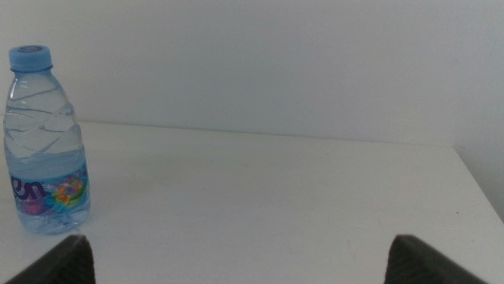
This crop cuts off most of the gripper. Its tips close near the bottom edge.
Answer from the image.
The fingertips would come level with the round blue cap at pixel x=28, y=57 after a forward move of 11.0 in.
Along its own axes, the gripper should go toward the round blue cap at pixel x=28, y=57 by 6.1 in to the left and 0.3 in up.
The off-center distance of the bottle at pixel x=44, y=153 from the gripper centerline is 5.9 in to the left.
The approach depth from the fingertips to the bottle at pixel x=44, y=153 is about 10.8 in.
